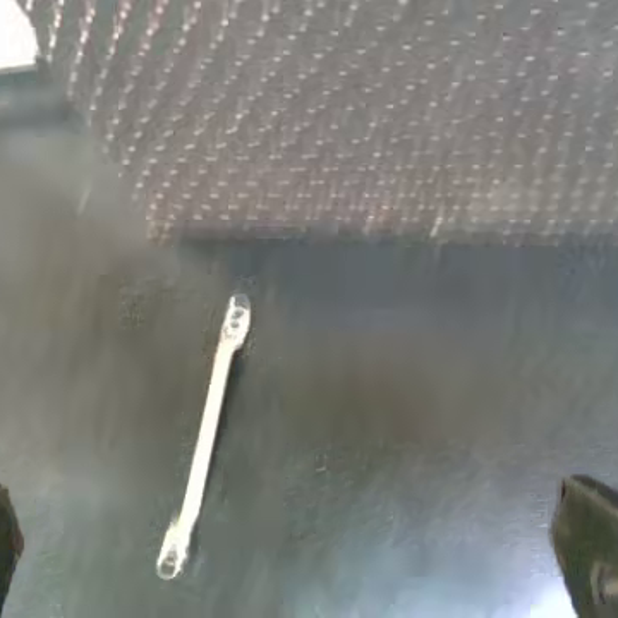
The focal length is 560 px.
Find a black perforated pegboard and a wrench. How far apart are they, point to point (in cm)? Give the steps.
Black perforated pegboard: at (442, 119), depth ~ 33.9 cm
Wrench: at (239, 311), depth ~ 46.0 cm
Difference across the image ~ 17.6 cm
Depth difference = 46.0 - 33.9 = 12.1 cm
Distance = sqrt(difference across the image**2 + depth difference**2) = sqrt(17.6**2 + 12.1**2) = 21.4 cm
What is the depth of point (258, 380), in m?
0.429
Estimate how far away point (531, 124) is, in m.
0.327
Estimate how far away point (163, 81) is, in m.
0.369
